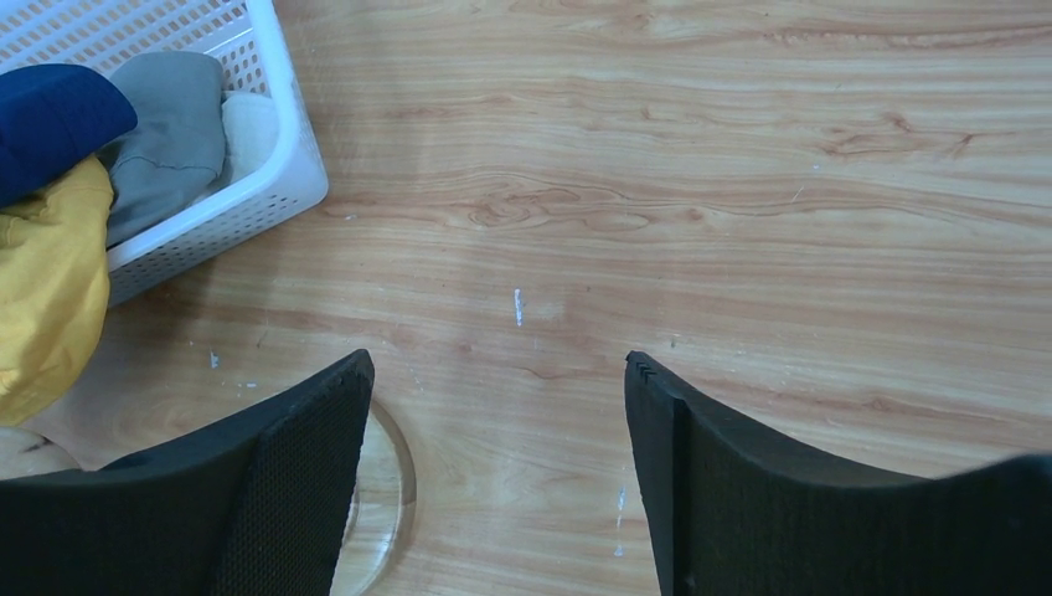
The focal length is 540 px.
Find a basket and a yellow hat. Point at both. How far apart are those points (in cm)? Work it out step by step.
Basket: pixel (82, 31), depth ≈ 43.8 cm
Yellow hat: pixel (52, 226), depth ≈ 30.7 cm
Difference across the image ≈ 20.0 cm
Depth difference = 43.8 − 30.7 = 13.1 cm
Straight-line distance = √(difference across the image² + depth difference²) = √(20.0² + 13.1²) = 23.9 cm
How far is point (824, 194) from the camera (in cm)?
34.5
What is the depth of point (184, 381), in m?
0.43
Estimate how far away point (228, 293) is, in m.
0.43
